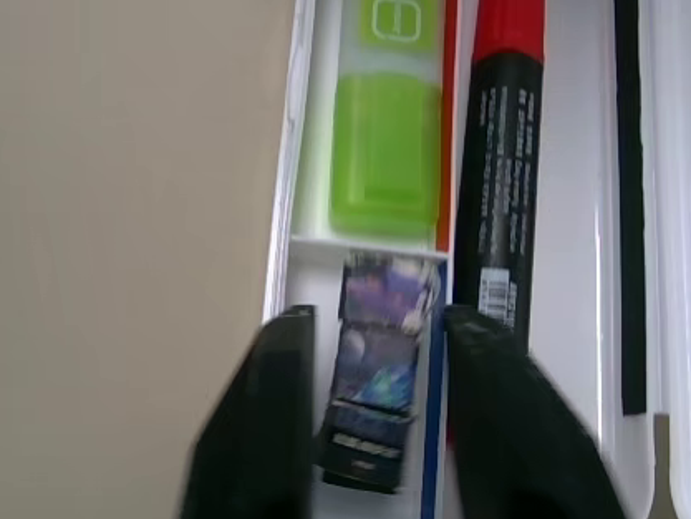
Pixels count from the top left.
[request] Which is the more distant of point (151, 251) and the small dark block at (373, 367)?
[reply] Point (151, 251), by depth.
[request] distance camera point (638, 397)
[reply] Roughly 15.1 cm from the viewpoint.
[request] How much distance separates the camera from point (216, 446)?
[reply] I'd estimate 8.7 cm.
[request] Point (400, 48) to the small dark block at (373, 367), how far?
[reply] That's roughly 8.2 cm.
[request] How much distance separates the camera from point (330, 88)?
[reply] Somewhere near 16.3 cm.
